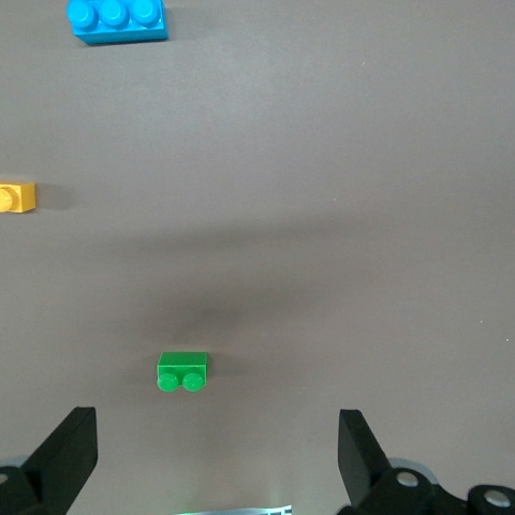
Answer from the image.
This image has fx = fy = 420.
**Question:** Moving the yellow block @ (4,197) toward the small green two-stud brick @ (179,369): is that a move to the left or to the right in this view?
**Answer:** Right

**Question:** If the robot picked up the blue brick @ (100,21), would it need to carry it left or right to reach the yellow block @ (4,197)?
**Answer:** Left

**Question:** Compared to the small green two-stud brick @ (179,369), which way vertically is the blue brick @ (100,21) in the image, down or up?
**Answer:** Up

